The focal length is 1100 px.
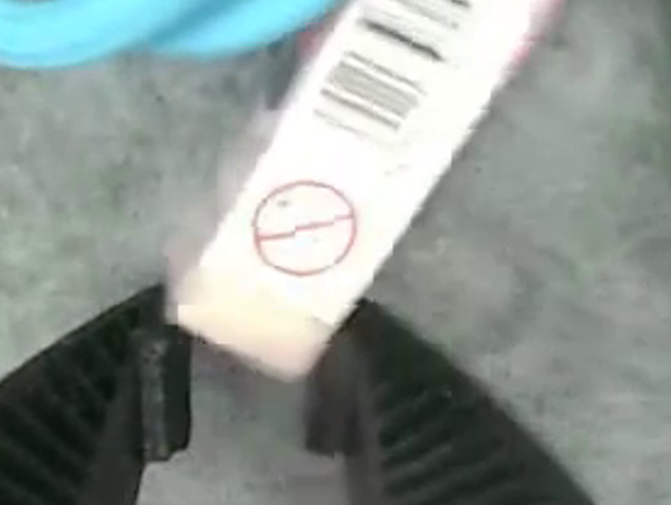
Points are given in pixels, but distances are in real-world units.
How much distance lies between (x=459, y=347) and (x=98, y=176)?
0.157 ft

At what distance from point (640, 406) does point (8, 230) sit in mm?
80

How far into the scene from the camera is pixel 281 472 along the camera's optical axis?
0.140 metres

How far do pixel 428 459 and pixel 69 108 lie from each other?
5.1 cm

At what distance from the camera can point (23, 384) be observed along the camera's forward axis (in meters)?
0.108

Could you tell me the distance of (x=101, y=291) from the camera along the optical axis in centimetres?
12.5

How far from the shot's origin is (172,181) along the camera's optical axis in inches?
4.73

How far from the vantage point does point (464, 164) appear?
12.4 centimetres

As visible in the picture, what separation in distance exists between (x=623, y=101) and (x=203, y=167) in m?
0.047

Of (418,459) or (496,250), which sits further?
(496,250)

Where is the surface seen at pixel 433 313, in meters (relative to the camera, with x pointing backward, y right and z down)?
(-0.132, 0.012, 0.007)

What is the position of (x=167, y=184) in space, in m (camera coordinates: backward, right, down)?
(-0.120, -0.019, -0.007)

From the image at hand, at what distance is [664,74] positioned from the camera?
12.2 cm

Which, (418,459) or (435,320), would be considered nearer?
(418,459)

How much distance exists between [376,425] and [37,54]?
0.155 ft

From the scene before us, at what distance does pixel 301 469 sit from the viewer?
14.0 cm

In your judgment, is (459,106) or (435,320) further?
(435,320)

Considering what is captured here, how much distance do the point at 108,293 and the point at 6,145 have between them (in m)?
0.021

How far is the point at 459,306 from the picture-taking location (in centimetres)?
13.2

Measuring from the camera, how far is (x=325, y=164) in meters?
0.113

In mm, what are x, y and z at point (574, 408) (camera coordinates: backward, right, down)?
(-141, 30, 19)
